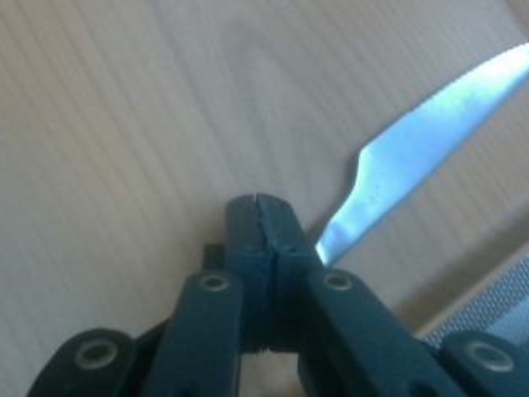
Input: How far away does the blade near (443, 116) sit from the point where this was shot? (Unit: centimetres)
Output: Approx. 13.1 centimetres
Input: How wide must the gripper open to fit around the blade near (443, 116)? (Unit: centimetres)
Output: Approx. 2.1 centimetres
